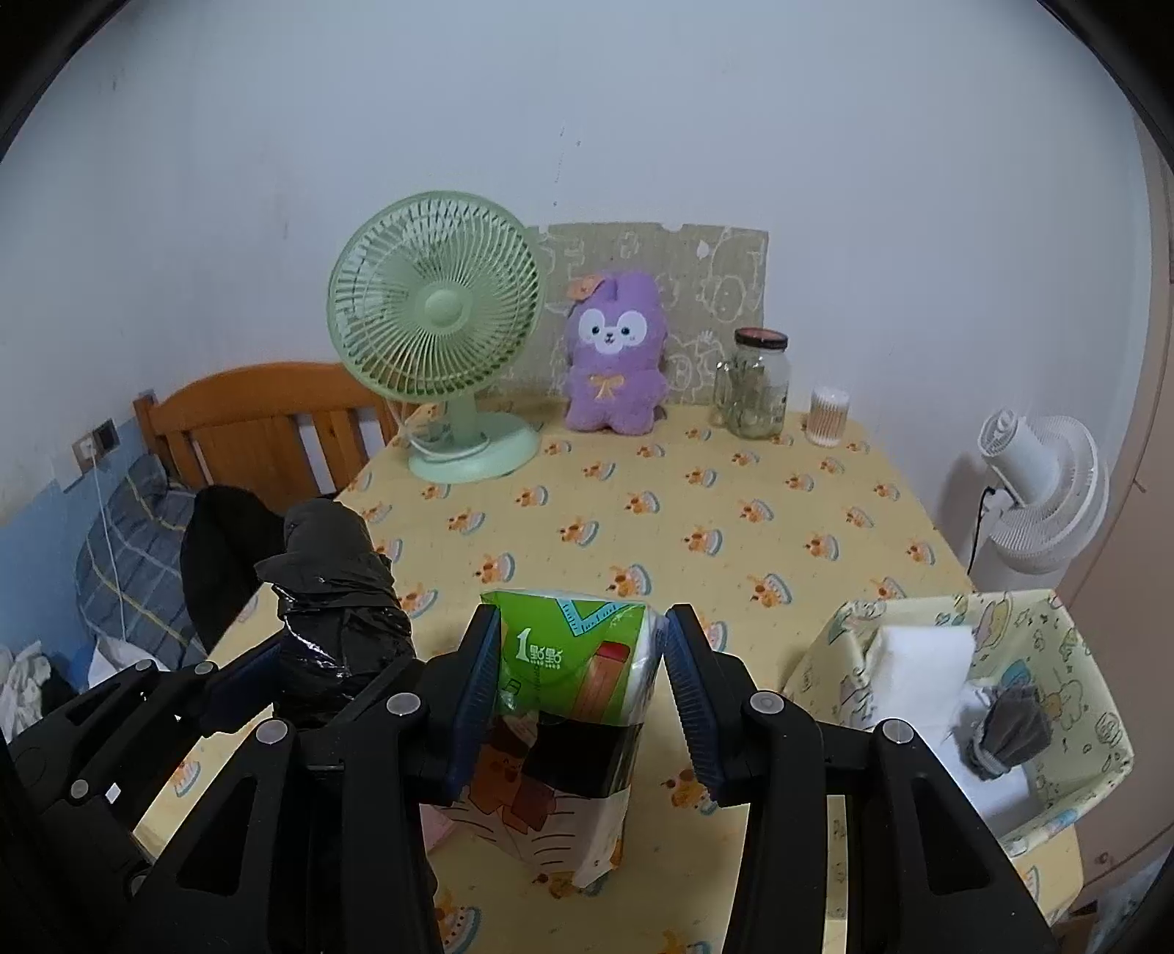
Operator: In terms of the image's left and right, which way does the green desk fan go to reach the purple plush toy?
Options: right | left
Robot: right
Operator: Looking at the gripper camera image, is the purple plush toy narrower than 20 cm?
Options: No | Yes
Robot: Yes
Operator: Quick one: is the purple plush toy farther from the lens than the green desk fan, or closer?
Options: closer | farther
Robot: farther
